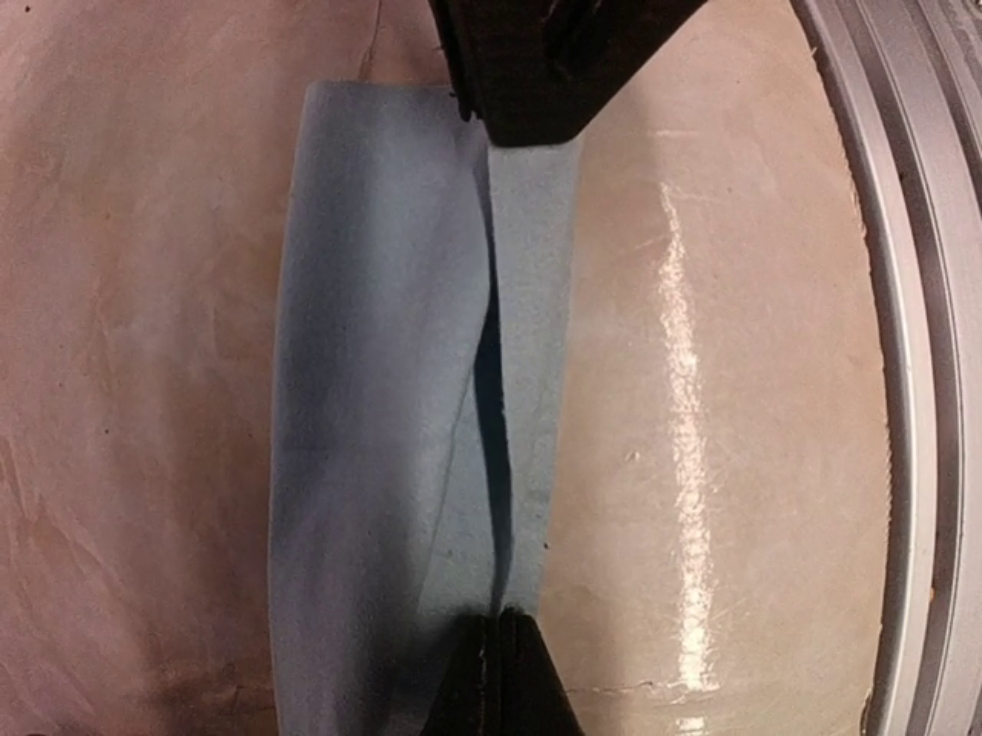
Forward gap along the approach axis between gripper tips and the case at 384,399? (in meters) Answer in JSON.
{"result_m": 0.021}
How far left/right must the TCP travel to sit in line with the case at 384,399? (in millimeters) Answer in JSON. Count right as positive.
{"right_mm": -20}
